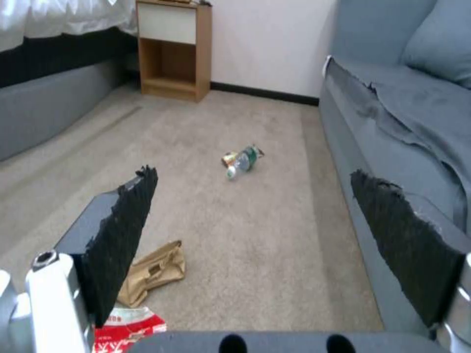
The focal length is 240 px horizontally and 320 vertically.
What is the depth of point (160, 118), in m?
1.303
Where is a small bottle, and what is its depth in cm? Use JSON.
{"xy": [247, 157], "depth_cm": 94.2}
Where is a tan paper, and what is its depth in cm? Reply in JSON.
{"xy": [162, 267], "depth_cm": 54.6}
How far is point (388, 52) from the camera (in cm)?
137.3
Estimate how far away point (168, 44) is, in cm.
170.1
